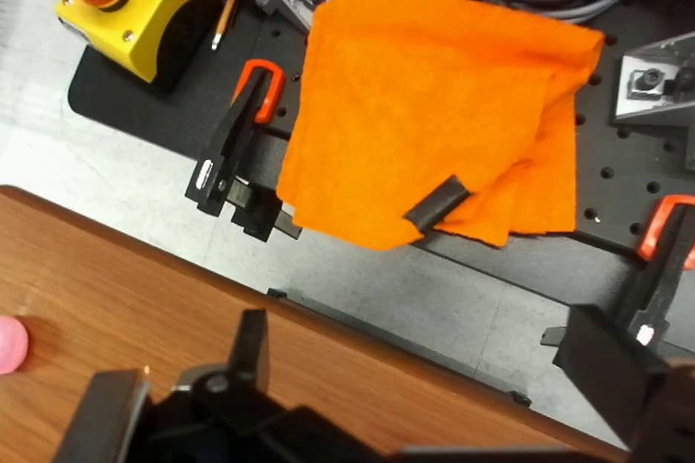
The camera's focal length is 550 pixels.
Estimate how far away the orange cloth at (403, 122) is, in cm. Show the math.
Actual span: about 16.7 cm
Edge pixels: (300, 106), (576, 149)
Span in pixels = sqrt((576 - 300)^2 + (149 - 106)^2) = 279 px
Depth = focal length * actual span / span in pixels = 550 * 16.7 / 279 = 32.9 cm
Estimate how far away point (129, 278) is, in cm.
39.5
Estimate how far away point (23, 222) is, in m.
0.421
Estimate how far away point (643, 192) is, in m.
0.312
